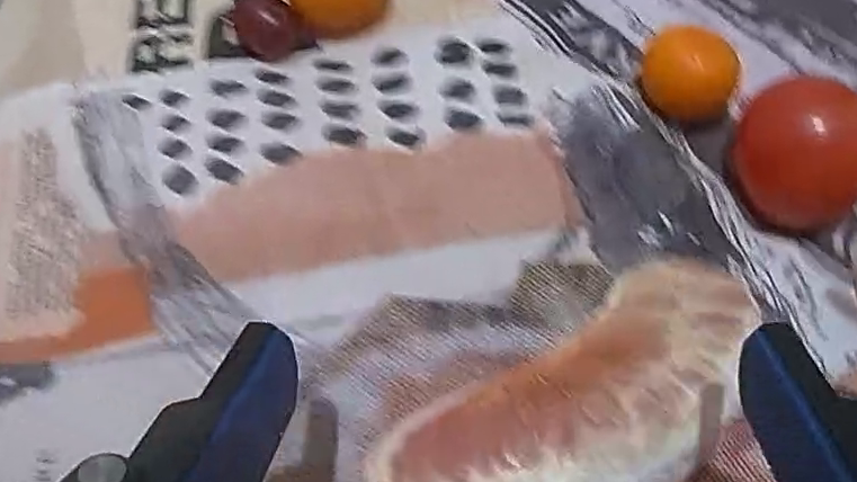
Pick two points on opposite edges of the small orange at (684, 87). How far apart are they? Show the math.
Actual size ≈ 3.3 cm
Opposite edges: (674, 120), (705, 27)
Size in pixels = √((705 - 674)² + (120 - 27)²) = 98 px
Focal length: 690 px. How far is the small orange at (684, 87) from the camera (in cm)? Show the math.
Distance = focal length × actual size / size in pixels = 690 × 3.3 / 98 = 23.2 cm
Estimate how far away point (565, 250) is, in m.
0.190
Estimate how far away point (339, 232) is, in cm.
18.6
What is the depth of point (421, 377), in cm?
16.1
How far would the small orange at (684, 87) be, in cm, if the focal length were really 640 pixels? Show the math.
Distance = focal length × actual size / size in pixels = 640 × 3.3 / 98 = 21.6 cm
